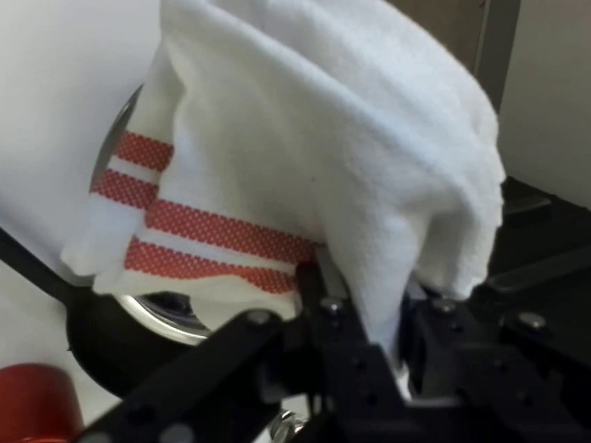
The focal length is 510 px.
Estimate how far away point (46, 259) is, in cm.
34.4
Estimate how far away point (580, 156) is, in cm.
113.3
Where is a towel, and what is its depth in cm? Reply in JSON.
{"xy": [308, 141], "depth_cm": 13.8}
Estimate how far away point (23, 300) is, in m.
0.348
